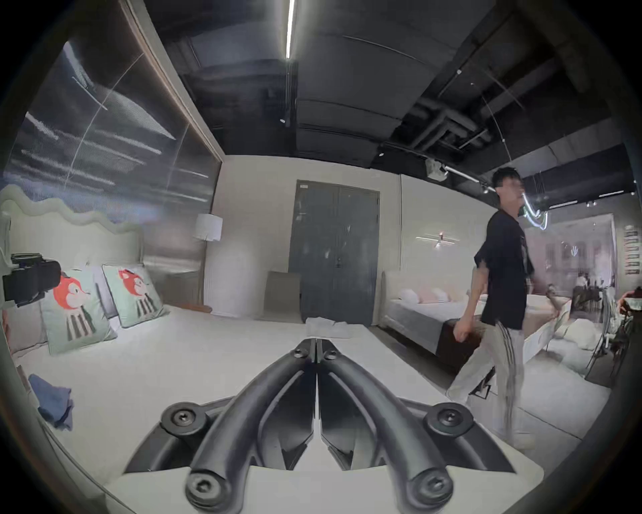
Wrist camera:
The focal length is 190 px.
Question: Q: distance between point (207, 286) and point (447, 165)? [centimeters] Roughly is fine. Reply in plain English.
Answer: A straight line from point (207, 286) to point (447, 165) would be 432 centimeters long.

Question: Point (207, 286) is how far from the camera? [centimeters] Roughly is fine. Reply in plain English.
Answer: The camera is separated from point (207, 286) by 264 centimeters.

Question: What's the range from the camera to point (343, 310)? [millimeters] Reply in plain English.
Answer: Point (343, 310) lies at roughly 2996 millimeters from the camera.

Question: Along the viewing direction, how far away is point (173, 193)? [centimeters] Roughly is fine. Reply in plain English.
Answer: Point (173, 193) lies at roughly 168 centimeters from the camera.

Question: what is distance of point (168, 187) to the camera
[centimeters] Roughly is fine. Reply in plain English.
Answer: Point (168, 187) appears at a camera distance of 157 centimeters.

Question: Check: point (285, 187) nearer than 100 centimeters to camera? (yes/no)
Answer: no

